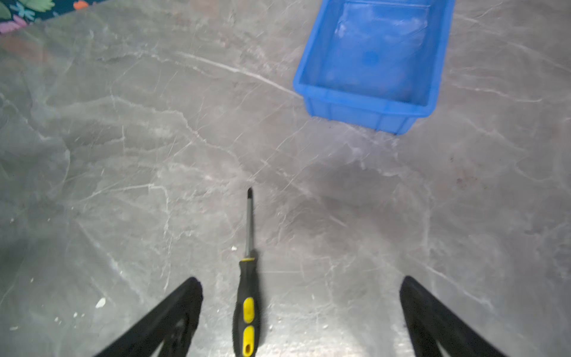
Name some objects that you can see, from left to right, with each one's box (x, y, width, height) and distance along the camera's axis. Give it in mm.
black yellow screwdriver: [233, 187, 28, 170], 184 mm
blue plastic bin: [294, 0, 160, 135], 248 mm

